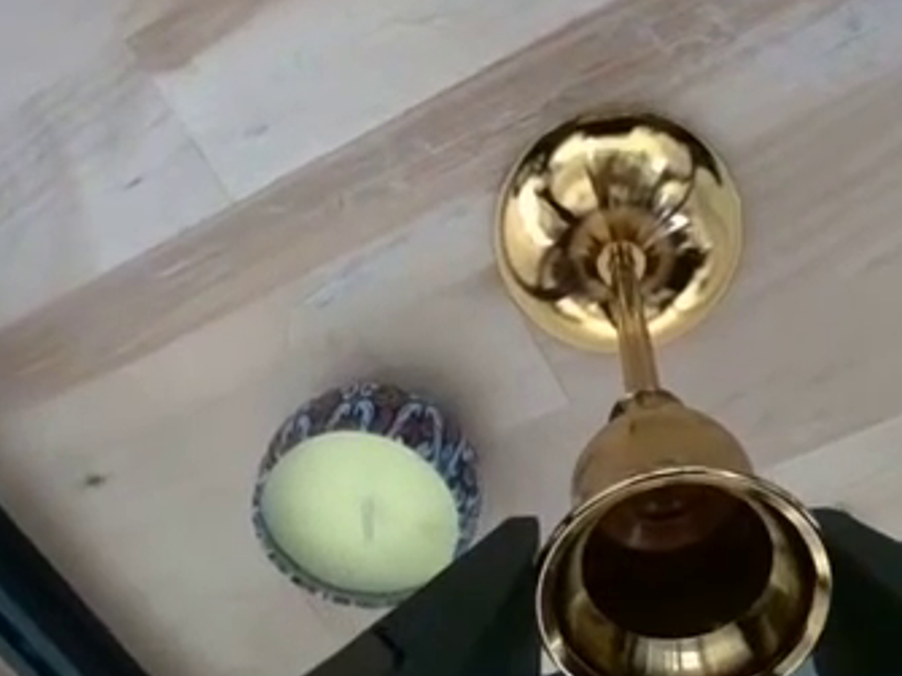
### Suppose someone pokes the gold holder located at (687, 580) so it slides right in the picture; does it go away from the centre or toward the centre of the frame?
away from the centre

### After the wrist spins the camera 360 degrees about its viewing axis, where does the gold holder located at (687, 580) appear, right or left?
right

